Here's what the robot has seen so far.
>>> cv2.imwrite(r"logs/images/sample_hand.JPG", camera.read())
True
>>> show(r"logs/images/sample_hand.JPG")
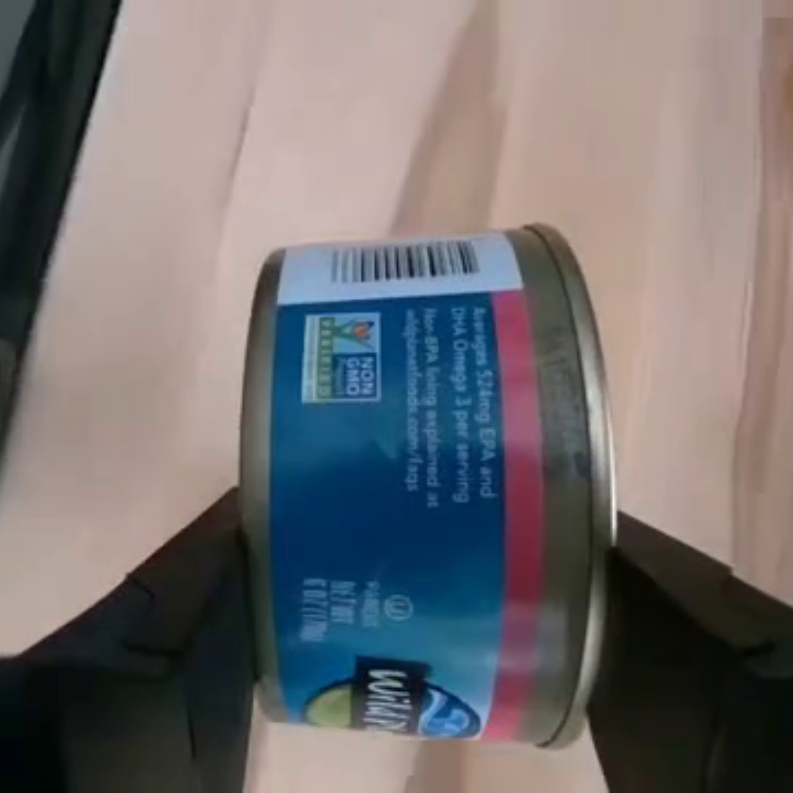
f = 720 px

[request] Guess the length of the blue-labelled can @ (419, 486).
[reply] 68 millimeters
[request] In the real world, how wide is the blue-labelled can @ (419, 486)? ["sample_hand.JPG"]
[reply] 43 millimeters
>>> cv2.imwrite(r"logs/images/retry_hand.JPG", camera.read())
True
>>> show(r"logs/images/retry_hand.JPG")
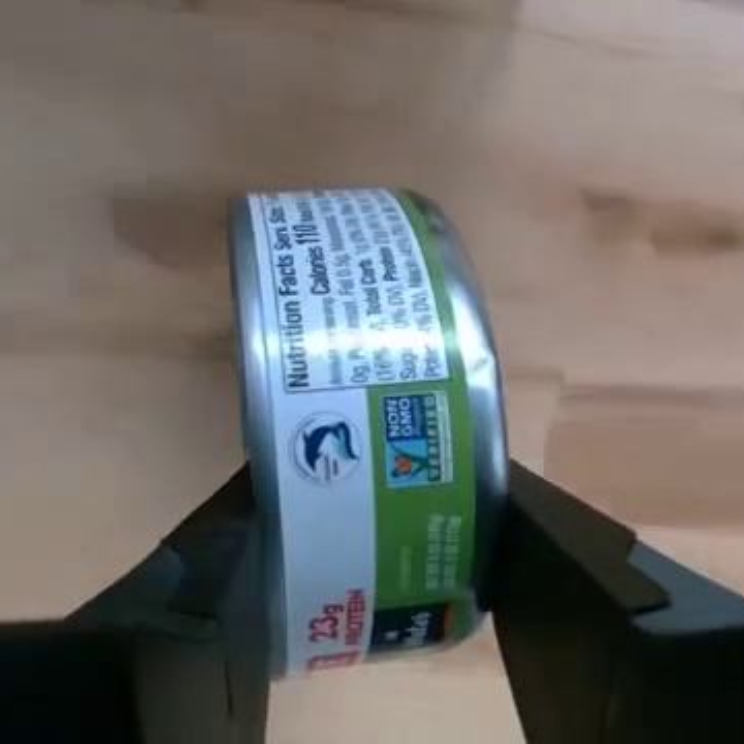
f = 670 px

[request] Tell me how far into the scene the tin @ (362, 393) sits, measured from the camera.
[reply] 89 millimeters
